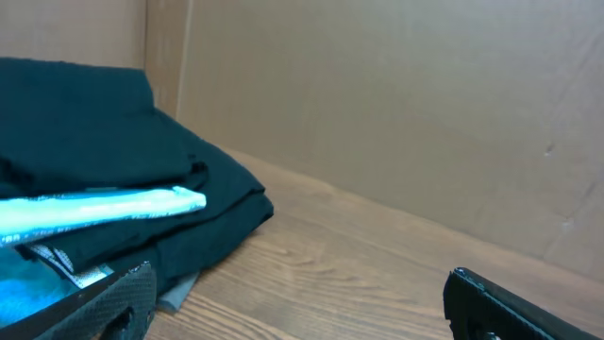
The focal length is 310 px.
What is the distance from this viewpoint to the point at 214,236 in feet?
1.087

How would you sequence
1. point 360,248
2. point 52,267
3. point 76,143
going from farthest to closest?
point 360,248 → point 76,143 → point 52,267

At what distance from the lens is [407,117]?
57.3 centimetres

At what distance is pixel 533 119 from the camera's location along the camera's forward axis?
20.73 inches

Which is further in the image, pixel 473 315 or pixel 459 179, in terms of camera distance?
pixel 459 179

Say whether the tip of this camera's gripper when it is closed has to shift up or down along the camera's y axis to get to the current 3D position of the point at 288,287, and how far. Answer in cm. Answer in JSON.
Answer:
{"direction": "down", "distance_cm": 10.7}

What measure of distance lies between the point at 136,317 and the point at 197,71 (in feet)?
2.069

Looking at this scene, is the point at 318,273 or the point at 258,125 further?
the point at 258,125

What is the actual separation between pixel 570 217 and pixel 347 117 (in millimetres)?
457

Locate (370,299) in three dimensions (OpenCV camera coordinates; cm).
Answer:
(8.6, 16.3, 38.7)

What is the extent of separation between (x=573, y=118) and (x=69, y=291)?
2.365 ft

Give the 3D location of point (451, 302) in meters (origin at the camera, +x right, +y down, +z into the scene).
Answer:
(0.045, 0.040, 0.092)

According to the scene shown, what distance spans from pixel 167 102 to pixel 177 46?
12.6 centimetres

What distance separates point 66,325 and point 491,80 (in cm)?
61.8

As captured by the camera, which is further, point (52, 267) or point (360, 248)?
point (360, 248)

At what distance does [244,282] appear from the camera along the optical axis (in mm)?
358

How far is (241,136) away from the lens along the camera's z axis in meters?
0.668

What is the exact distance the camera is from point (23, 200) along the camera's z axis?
0.781 ft

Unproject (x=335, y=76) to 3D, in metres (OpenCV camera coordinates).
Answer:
(0.062, -0.176, 0.577)

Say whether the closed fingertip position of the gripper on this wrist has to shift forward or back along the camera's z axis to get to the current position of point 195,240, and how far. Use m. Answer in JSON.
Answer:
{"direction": "forward", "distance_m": 0.218}

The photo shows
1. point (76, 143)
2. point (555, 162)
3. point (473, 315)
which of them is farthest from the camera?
point (555, 162)

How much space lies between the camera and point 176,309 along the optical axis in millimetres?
295

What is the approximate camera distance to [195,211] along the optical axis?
0.322 m

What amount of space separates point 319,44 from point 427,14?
0.619ft

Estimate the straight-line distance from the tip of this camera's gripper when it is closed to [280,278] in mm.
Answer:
301

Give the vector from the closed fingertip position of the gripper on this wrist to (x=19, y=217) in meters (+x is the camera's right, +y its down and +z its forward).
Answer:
(-0.208, 0.001, 0.128)

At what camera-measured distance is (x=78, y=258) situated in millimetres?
229
